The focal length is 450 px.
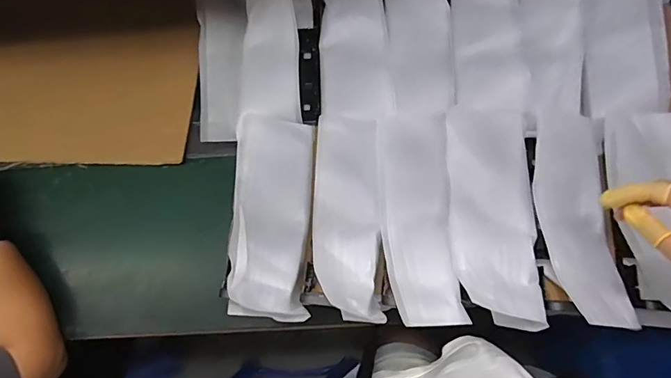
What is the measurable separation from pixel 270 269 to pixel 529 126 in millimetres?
358

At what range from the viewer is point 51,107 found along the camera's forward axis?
0.776 meters

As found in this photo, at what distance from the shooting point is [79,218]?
712mm

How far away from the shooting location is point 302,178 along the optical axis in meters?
0.561

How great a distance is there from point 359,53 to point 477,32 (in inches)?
6.20

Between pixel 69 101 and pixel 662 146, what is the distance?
2.974 feet

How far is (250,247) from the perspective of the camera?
20.03 inches

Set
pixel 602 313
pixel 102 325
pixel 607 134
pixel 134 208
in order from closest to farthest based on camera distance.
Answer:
1. pixel 602 313
2. pixel 607 134
3. pixel 102 325
4. pixel 134 208

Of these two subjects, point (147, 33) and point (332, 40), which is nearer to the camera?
point (332, 40)

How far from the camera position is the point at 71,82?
797 mm

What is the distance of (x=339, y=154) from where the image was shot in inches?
21.80

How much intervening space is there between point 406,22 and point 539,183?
0.273m

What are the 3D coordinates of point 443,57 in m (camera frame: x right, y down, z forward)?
(0.143, -0.174, 0.589)

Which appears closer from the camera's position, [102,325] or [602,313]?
[602,313]

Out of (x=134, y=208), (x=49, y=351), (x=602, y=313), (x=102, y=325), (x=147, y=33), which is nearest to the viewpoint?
(x=602, y=313)

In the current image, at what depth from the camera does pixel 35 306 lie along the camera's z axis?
63.6 cm

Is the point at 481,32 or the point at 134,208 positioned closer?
the point at 481,32

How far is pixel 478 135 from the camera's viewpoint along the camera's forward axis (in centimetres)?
54.2

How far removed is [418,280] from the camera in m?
0.481

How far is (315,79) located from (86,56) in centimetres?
47.4

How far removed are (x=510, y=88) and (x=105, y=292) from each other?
25.55 inches

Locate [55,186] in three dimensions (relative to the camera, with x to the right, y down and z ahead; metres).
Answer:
(-0.454, -0.004, 0.725)

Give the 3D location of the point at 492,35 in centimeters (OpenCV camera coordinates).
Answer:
(20.4, -19.8, 57.8)
